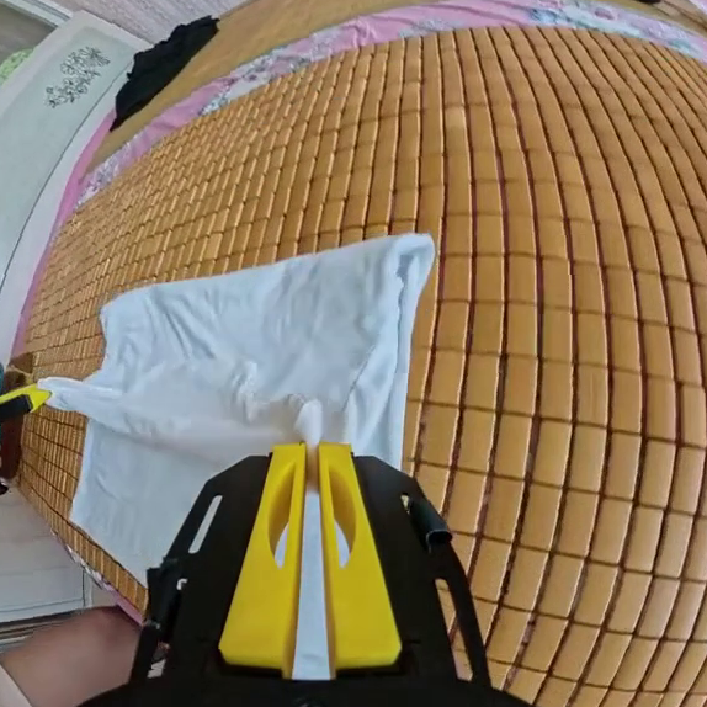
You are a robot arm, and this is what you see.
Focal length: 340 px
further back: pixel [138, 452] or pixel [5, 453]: Pixel [5, 453]
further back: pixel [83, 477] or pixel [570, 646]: Pixel [83, 477]
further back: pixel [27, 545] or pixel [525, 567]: Pixel [27, 545]
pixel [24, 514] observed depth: 0.89 m
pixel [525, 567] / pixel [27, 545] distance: 1.74 m
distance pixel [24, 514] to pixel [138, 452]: 1.34 m
